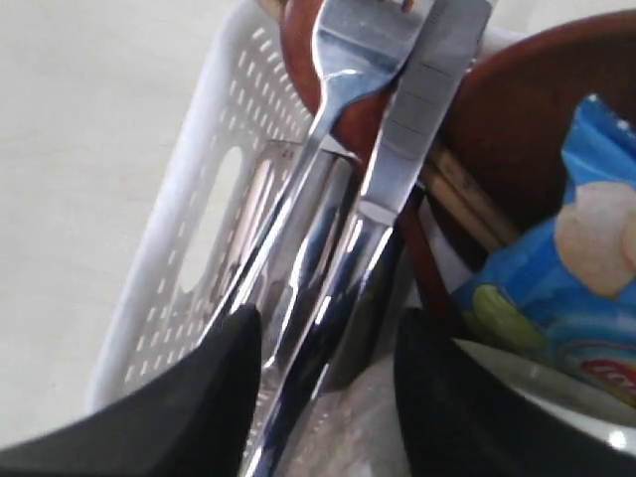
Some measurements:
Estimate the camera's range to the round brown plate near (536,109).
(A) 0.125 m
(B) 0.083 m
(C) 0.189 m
(A) 0.125 m
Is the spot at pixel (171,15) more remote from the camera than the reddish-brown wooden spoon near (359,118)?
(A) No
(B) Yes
(B) Yes
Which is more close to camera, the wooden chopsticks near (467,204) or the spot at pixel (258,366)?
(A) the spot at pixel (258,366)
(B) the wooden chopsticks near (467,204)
(A) the spot at pixel (258,366)
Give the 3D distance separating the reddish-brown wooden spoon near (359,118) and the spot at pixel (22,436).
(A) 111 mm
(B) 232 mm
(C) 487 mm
(B) 232 mm
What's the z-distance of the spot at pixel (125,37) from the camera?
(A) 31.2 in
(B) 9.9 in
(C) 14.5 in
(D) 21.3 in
(B) 9.9 in
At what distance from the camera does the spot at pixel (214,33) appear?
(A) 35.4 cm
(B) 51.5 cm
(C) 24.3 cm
(C) 24.3 cm
